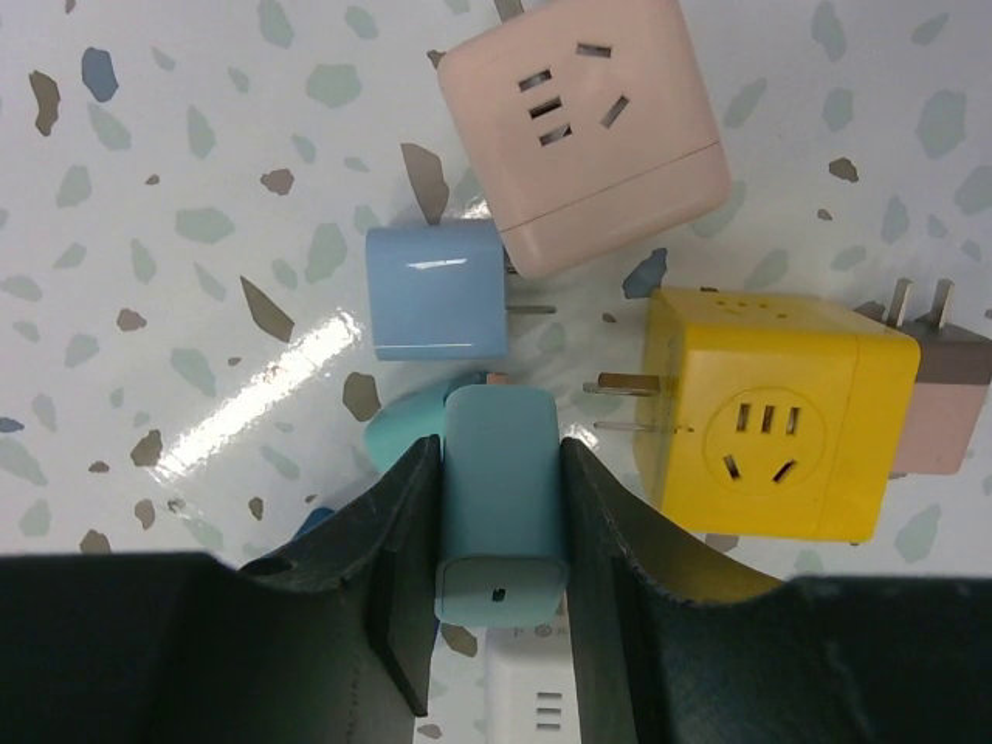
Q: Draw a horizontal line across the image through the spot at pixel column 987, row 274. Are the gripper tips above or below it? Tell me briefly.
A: In the image, the gripper tips are below the spot at pixel column 987, row 274.
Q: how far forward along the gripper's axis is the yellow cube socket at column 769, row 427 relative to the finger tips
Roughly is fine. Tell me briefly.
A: Roughly 0.01 m.
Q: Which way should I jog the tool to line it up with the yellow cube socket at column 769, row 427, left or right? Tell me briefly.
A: Right, that's it.
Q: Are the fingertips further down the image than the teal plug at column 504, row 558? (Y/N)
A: N.
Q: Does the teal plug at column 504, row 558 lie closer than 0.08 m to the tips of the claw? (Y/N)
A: Y.
